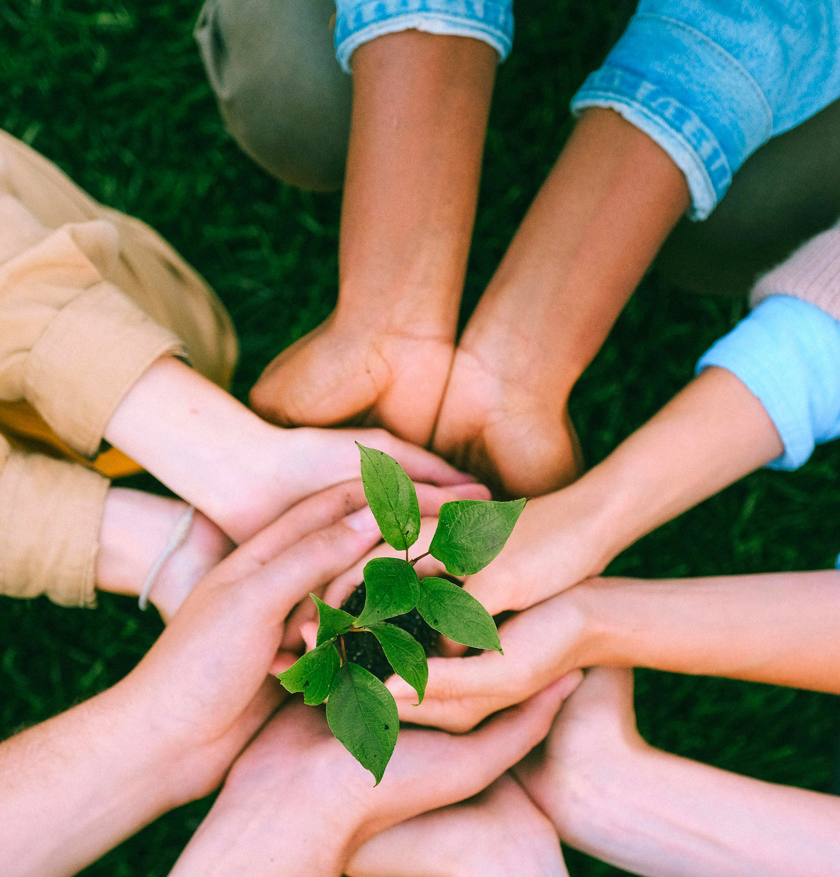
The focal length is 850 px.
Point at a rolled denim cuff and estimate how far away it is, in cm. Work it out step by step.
Pixel: (684, 101)
Edge pixels: (620, 40), (744, 160)
Size in pixels = √((744 - 620)² + (160 - 40)²) = 173 px
Real size ≈ 11.4 cm
Distance = focal length · real size / size in pixels = 850 · 11.4 / 173 = 56.0 cm
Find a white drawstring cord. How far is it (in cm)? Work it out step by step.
Pixel: (167, 553)
Edge pixels: (138, 604), (193, 507)
Size in pixels = √((193 - 138)² + (604 - 507)²) = 112 px
Real size ≈ 8.1 cm
Distance = focal length · real size / size in pixels = 850 · 8.1 / 112 = 61.5 cm
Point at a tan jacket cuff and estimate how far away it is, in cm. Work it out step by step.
Pixel: (93, 363)
Edge pixels: (53, 428), (130, 300)
Size in pixels = √((130 - 53)² + (428 - 300)²) = 149 px
Real size ≈ 10.1 cm
Distance = focal length · real size / size in pixels = 850 · 10.1 / 149 = 57.6 cm
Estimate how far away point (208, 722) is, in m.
0.535
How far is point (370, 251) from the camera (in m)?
0.599
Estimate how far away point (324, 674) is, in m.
0.385
